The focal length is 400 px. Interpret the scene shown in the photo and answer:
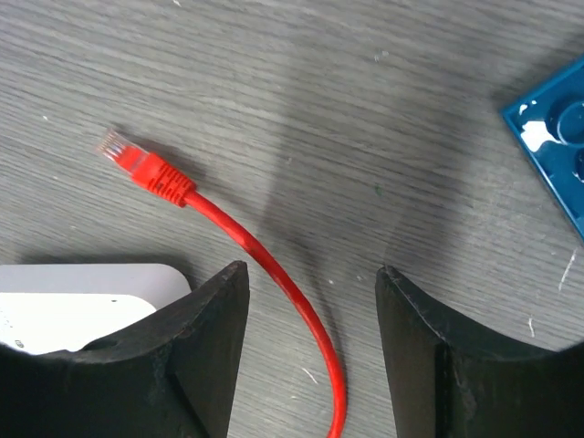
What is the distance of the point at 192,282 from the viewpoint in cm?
17.9

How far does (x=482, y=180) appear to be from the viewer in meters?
0.128

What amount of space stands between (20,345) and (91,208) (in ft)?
0.232

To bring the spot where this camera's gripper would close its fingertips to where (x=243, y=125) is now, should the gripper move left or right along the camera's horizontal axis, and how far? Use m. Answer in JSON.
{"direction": "left", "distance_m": 0.025}

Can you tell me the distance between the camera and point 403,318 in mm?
97

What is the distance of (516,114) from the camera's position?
111mm

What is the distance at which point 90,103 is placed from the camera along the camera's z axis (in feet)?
0.529

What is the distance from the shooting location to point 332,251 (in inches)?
6.04

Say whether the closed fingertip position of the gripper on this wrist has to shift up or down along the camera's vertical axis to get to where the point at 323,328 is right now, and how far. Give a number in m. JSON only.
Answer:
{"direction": "down", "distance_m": 0.025}

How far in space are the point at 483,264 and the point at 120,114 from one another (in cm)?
14.9

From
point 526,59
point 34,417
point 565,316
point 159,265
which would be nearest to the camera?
point 34,417

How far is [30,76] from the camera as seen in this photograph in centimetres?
16.5

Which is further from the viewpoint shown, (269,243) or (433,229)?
(269,243)

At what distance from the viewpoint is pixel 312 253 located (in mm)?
156

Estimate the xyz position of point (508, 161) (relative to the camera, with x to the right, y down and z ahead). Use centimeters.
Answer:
(7.1, -1.9, 12.4)

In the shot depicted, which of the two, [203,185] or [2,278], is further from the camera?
[2,278]

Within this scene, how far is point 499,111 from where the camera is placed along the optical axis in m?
0.119

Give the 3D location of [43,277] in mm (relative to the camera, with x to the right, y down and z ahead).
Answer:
(-105, 25, 174)

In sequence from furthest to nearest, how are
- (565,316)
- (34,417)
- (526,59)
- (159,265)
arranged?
(159,265), (565,316), (526,59), (34,417)

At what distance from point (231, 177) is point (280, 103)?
0.114ft

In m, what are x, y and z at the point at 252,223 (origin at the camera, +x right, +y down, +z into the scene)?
(-0.015, 0.002, 0.159)

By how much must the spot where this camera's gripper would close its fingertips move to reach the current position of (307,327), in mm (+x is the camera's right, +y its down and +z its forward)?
(-1, 27, 21)

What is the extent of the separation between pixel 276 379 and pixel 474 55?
0.156 meters

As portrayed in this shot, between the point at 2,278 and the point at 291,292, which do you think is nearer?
the point at 291,292

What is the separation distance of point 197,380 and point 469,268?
102 millimetres

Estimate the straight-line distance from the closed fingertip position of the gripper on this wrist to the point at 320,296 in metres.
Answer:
0.018

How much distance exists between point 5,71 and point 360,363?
190 mm
